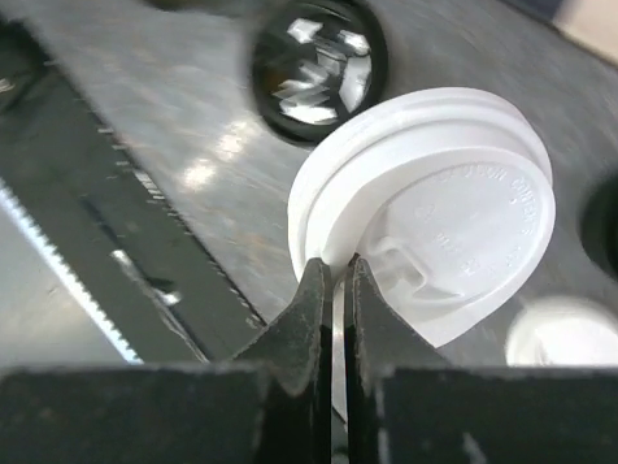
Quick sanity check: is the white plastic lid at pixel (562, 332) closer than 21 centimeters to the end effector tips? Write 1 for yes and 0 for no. 0
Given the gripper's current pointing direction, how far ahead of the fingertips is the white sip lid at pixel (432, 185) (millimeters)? 13 millimeters
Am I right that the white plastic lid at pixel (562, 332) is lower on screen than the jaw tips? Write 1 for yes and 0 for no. 1
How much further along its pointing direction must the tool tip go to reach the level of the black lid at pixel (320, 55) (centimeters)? 15.4 centimeters
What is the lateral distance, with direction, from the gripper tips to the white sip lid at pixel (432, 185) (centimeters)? 2.5 centimeters right
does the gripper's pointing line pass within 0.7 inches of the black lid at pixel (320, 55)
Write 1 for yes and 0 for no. 0
